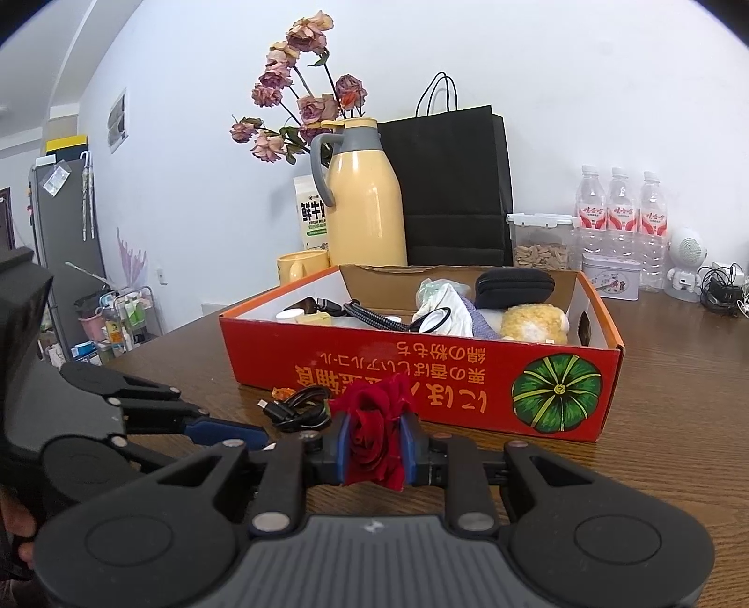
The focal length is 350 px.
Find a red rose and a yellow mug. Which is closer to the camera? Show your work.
Red rose: at (375, 408), depth ~ 14.1 cm
Yellow mug: at (300, 264), depth ~ 56.0 cm
Depths: 14.1 < 56.0
Closer: red rose
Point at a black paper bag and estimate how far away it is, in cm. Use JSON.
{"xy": [448, 159], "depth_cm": 56.3}
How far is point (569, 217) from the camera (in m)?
0.517
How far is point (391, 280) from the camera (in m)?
0.460
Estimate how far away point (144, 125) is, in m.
1.222
